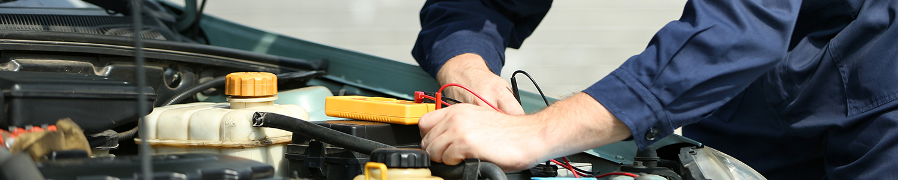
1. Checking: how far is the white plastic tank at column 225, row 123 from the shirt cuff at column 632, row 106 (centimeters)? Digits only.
46.2
